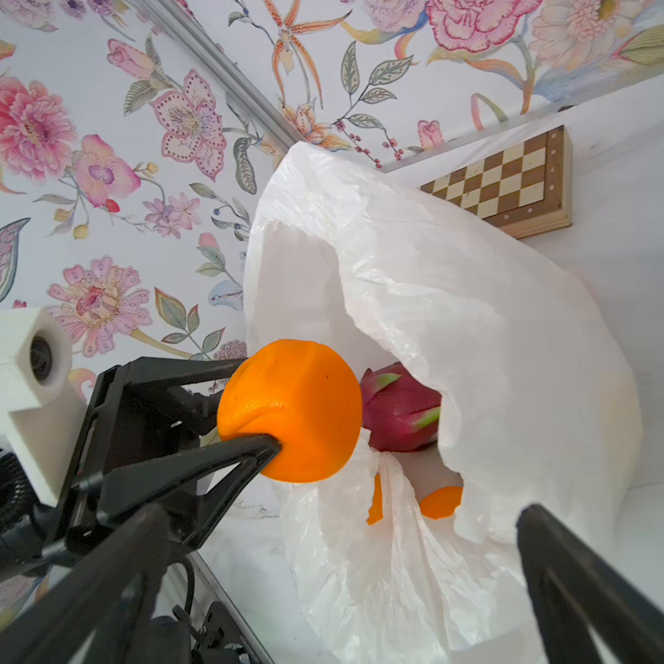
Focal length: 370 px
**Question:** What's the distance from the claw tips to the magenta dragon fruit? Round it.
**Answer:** 0.28 meters

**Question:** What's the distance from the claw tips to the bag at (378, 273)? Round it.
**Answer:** 0.13 meters

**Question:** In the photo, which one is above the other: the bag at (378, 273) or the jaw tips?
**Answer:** the bag at (378, 273)

